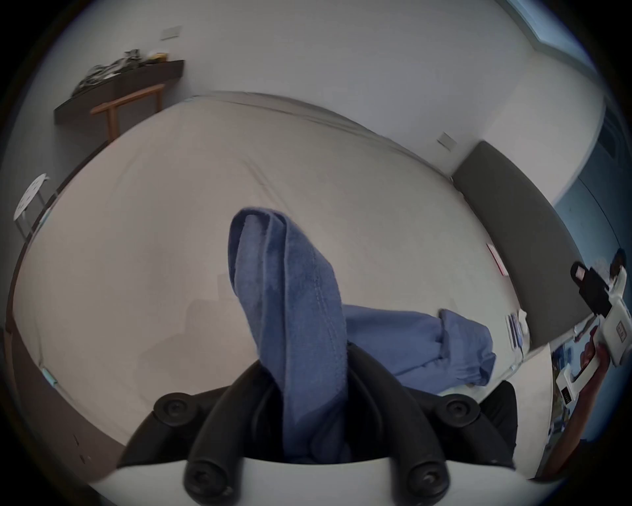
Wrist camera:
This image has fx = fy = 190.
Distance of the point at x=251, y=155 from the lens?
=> 42.8 cm
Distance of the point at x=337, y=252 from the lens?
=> 33.7 cm
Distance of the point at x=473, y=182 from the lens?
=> 105.5 cm
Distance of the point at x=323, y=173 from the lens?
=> 48.2 cm
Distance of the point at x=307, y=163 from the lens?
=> 49.1 cm
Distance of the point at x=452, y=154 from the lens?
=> 115.6 cm
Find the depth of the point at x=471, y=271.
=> 51.8 cm
